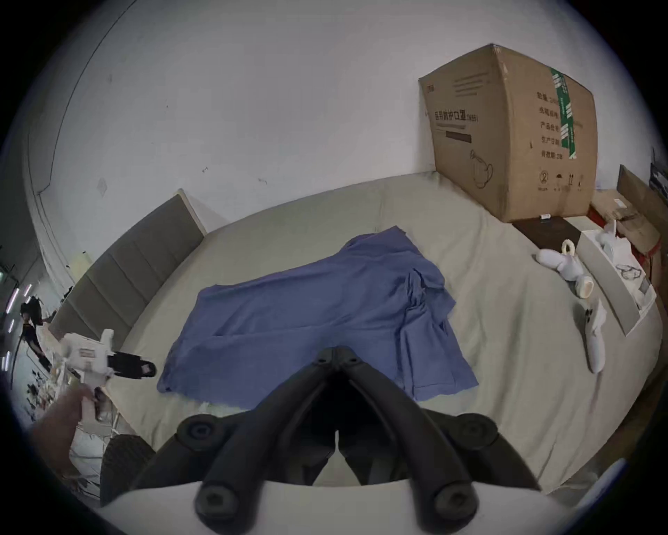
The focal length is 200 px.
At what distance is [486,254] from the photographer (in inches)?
13.82

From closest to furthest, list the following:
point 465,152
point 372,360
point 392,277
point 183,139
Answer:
point 372,360
point 392,277
point 465,152
point 183,139

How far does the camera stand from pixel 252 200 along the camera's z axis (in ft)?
3.512

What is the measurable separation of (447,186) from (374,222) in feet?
1.287

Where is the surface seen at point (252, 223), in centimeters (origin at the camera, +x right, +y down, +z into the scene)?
(-43.0, -23.3, 96.7)

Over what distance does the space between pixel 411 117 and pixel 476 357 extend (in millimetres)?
1011

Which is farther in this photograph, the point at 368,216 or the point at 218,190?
the point at 218,190

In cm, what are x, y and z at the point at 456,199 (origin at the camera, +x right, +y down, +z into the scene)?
(42.5, -23.8, 57.3)

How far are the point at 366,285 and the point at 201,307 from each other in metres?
0.480

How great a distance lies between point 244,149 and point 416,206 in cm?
91.8

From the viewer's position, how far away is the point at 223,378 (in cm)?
30.2

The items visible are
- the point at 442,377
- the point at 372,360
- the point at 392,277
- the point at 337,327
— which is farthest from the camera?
the point at 392,277

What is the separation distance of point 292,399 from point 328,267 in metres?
0.398

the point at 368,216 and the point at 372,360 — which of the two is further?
the point at 368,216

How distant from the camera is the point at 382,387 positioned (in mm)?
69

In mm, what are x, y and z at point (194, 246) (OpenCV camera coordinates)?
(-908, -137, 1077)

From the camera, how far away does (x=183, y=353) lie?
1.244 ft

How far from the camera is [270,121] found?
0.783m

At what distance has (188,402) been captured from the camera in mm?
273

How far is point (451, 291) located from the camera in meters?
0.318

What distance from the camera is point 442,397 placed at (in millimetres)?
196

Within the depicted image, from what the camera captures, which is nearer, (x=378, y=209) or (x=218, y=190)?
(x=378, y=209)

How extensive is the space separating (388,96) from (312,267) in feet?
2.889
